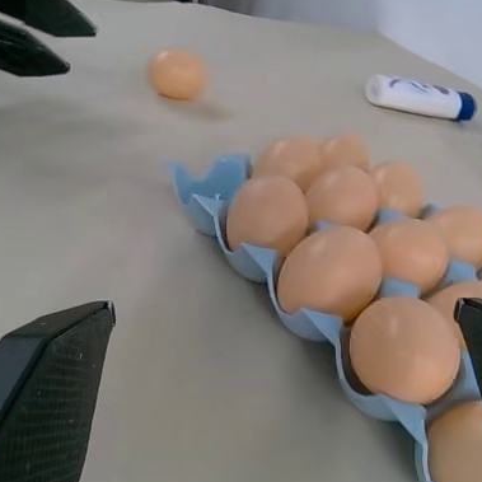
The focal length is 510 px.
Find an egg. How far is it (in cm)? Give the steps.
Location: (330, 274)
Edge pixels: (282, 264), (381, 278)
Apparent size = √((381 − 282)² + (278 − 264)²) = 100 px
True size ≈ 4.5 cm
Distance = focal length × true size / apparent size = 510 × 4.5 / 100 = 22.9 cm
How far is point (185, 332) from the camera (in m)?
0.229
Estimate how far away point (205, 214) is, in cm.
26.4
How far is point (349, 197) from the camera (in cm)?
27.6
